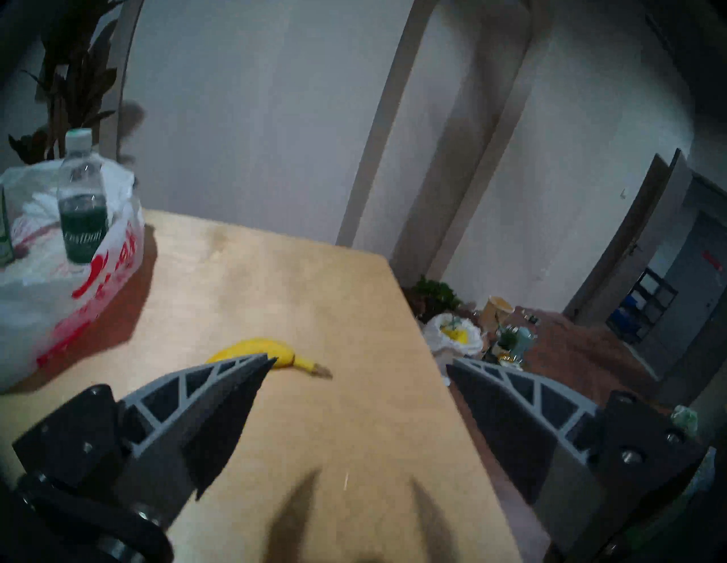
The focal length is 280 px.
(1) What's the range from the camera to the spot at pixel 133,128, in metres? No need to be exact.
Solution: Looks like 1.22 metres.
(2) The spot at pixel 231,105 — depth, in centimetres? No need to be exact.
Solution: 129 centimetres.
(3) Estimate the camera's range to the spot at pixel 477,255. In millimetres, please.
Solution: Somewhere near 1895 millimetres.
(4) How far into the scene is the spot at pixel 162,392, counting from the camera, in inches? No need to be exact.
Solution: About 3 inches.
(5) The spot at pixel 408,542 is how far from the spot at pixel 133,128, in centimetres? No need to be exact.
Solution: Approximately 191 centimetres.
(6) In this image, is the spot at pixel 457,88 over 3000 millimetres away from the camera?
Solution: no
